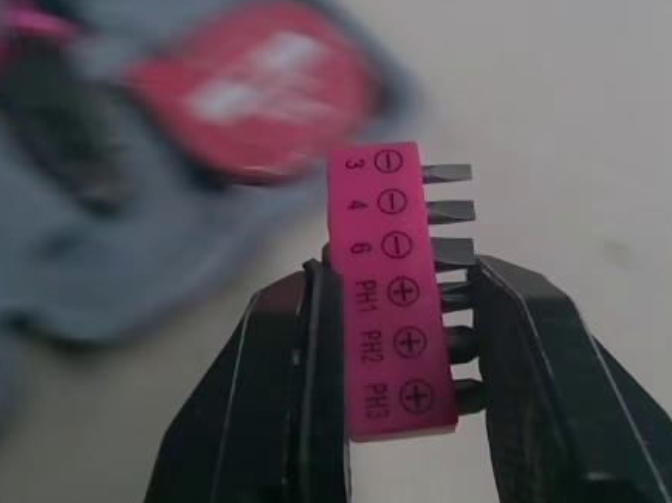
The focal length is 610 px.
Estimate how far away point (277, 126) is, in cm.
17.5
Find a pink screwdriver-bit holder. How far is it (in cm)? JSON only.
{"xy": [387, 304], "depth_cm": 9.1}
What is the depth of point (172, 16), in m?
0.193
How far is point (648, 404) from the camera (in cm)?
6.2
